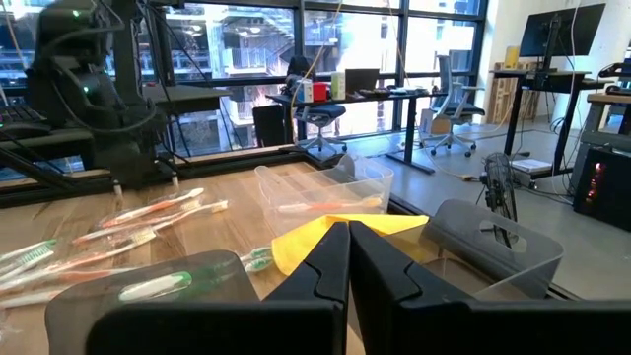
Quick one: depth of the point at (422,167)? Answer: 3.4 m.
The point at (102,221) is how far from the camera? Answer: 0.5 m.
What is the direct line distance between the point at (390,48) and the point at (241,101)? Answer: 2.3 m.
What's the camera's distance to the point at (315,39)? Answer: 3.9 m.
